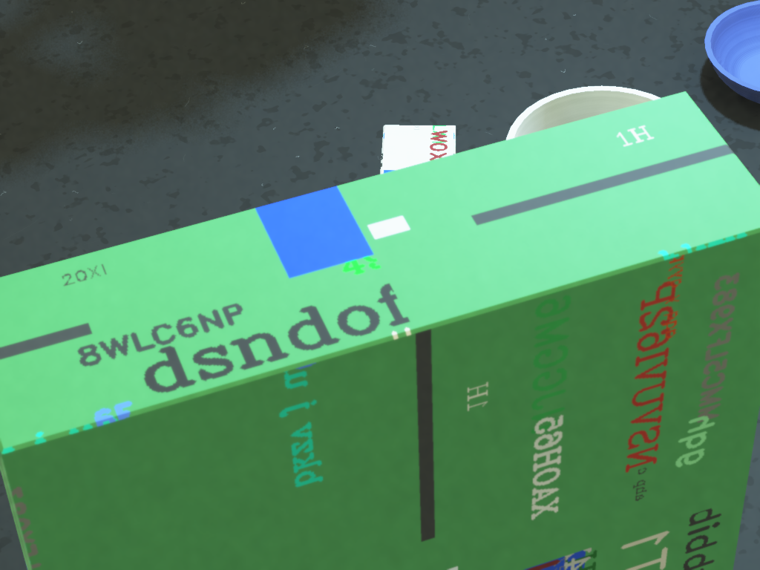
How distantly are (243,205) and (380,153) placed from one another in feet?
0.247

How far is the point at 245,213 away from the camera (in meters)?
0.475

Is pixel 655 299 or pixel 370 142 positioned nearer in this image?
pixel 655 299

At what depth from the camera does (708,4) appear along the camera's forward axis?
101.3 cm

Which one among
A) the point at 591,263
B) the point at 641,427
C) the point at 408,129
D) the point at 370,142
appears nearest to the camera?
the point at 591,263

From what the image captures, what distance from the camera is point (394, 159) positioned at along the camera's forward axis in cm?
81.3

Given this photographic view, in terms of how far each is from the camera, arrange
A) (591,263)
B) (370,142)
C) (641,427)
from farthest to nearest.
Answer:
(370,142), (641,427), (591,263)

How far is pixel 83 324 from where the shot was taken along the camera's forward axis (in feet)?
1.474

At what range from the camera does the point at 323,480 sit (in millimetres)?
469

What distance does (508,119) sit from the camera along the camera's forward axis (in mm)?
951

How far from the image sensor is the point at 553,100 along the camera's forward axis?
81.2 centimetres

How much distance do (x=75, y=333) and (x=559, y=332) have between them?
0.117 m

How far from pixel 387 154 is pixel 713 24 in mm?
235

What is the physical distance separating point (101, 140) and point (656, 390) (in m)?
0.512

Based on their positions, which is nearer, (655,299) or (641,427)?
(655,299)

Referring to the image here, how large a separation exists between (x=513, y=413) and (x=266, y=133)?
49.2cm

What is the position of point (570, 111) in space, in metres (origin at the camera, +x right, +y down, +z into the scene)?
(0.082, -0.075, 0.820)

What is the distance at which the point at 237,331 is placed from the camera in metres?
0.446

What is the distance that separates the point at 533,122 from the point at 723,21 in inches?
7.95

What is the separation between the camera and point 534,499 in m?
0.506

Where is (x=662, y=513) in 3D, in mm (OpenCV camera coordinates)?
(80, 64, 533)

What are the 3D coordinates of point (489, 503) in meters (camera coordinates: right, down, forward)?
(0.029, 0.058, 0.501)
